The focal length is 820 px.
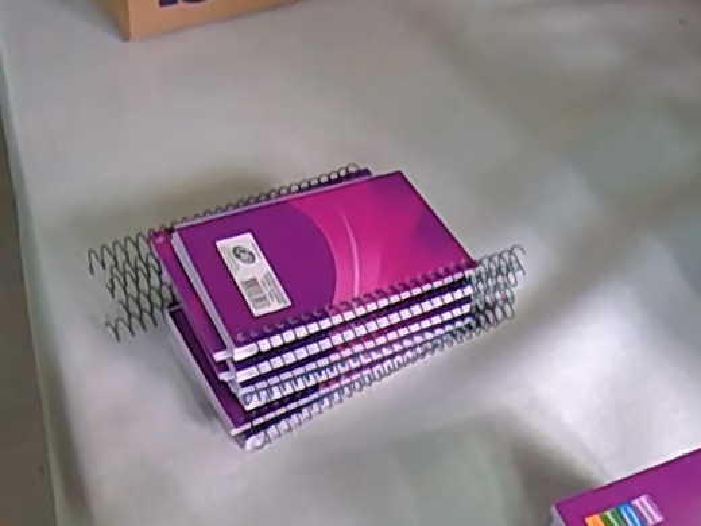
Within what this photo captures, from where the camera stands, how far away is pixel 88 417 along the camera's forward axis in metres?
0.397

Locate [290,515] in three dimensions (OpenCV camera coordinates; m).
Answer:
(-0.027, 0.115, 0.372)

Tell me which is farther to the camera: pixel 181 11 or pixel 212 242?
pixel 181 11

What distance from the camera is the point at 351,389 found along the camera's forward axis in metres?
0.425

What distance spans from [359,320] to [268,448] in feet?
0.254

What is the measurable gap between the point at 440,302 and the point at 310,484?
4.34 inches

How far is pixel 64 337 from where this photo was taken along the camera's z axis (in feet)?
1.399

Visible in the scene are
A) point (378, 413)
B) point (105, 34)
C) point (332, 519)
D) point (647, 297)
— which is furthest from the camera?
point (105, 34)

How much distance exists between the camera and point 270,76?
59.6cm

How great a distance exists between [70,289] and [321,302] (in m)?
0.150

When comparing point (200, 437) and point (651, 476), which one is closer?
point (651, 476)

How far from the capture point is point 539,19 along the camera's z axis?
28.11 inches

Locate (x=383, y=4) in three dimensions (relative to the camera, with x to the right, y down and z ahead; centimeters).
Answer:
(2.7, -21.3, 67.7)

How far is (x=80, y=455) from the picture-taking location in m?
0.391

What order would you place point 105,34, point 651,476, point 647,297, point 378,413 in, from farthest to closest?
point 105,34 > point 647,297 > point 378,413 > point 651,476

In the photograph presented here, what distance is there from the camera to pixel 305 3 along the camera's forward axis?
66.8 centimetres

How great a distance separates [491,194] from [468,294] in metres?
0.150

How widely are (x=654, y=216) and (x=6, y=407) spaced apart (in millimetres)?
1293

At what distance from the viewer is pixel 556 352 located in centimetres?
45.4

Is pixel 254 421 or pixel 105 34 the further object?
pixel 105 34

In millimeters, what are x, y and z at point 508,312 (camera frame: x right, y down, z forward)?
(87, 27, 453)

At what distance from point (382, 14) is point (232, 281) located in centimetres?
35.4

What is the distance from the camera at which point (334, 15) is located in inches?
25.80
